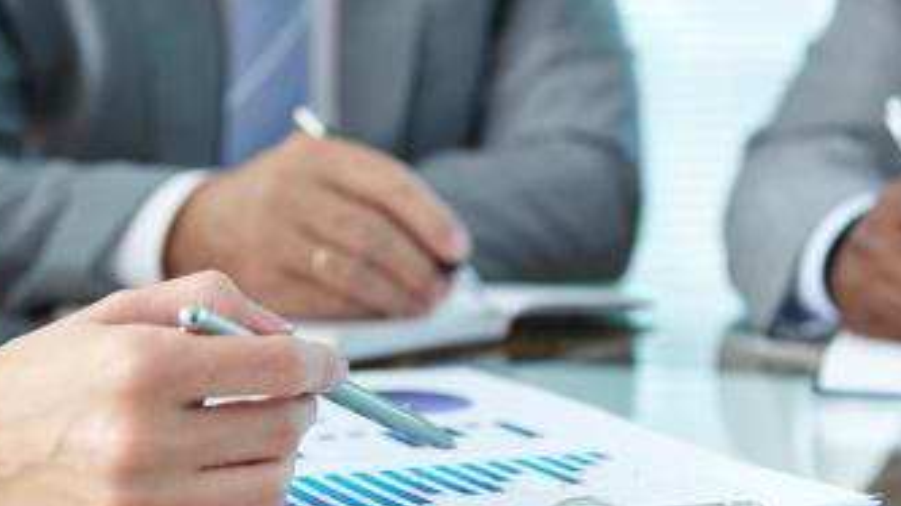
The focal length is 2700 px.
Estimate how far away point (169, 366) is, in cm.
81.0
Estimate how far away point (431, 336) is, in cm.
134.0
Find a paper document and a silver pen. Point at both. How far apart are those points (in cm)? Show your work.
Paper document: pixel (491, 477), depth ~ 92.2 cm
Silver pen: pixel (336, 393), depth ~ 87.2 cm
Difference across the image ~ 5.8 cm
Depth difference = 92.2 - 87.2 = 5.0 cm
Total distance = sqrt(difference across the image**2 + depth difference**2) = sqrt(5.8**2 + 5.0**2) = 7.7 cm
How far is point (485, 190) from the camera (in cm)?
165.2
